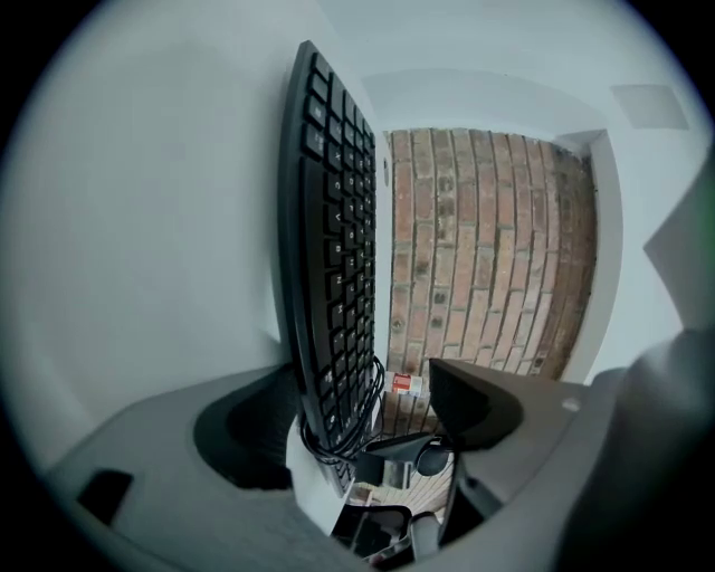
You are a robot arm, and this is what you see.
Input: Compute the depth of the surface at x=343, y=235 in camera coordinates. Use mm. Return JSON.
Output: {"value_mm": 103}
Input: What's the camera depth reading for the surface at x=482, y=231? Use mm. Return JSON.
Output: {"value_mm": 412}
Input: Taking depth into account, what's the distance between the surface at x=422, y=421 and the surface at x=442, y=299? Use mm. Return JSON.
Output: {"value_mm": 584}
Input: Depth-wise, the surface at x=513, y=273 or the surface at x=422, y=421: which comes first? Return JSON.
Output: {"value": "surface at x=513, y=273"}
